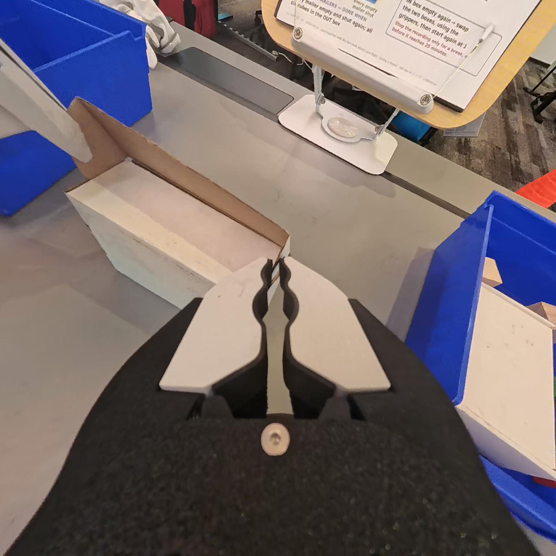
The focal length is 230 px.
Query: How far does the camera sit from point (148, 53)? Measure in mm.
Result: 422 mm
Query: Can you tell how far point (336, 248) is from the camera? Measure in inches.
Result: 12.9 in
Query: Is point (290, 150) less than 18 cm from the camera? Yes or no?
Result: no
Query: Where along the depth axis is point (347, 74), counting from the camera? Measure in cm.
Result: 32.3 cm
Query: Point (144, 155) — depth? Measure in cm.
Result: 16.6 cm
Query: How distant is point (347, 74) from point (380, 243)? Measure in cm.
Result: 23.9 cm
